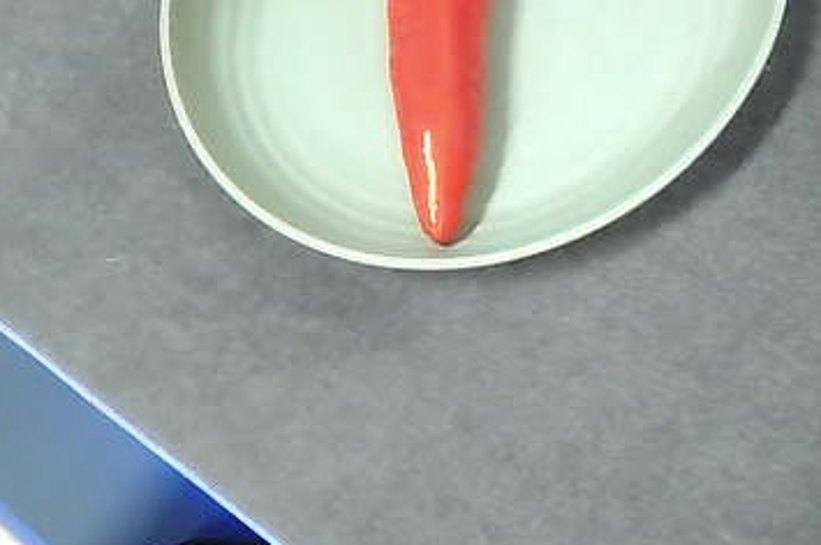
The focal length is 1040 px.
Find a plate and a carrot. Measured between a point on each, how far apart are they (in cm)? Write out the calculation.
Plate: at (630, 61), depth ≈ 33.2 cm
Carrot: at (435, 15), depth ≈ 33.0 cm
Offset across the image ≈ 6.3 cm
Depth offset = 33.2 - 33.0 = 0.2 cm
Straight-line distance = √(offset across the image² + depth offset²) = √(6.3² + 0.2²) = 6.3 cm
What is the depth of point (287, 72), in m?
0.363
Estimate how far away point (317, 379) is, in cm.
33.4
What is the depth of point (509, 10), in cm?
34.7
